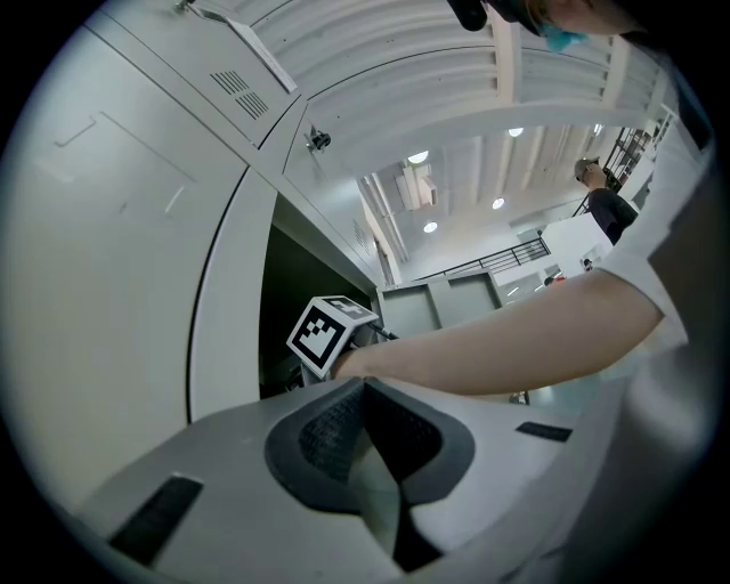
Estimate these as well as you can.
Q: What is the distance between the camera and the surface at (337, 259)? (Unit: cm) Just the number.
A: 22.0
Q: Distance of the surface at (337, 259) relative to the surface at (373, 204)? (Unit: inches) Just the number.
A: 174.2
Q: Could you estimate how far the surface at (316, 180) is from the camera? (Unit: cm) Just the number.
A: 20.4
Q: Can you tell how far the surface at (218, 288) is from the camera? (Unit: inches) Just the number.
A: 2.4
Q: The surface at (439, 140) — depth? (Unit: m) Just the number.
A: 1.035
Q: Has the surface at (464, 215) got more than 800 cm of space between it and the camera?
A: no
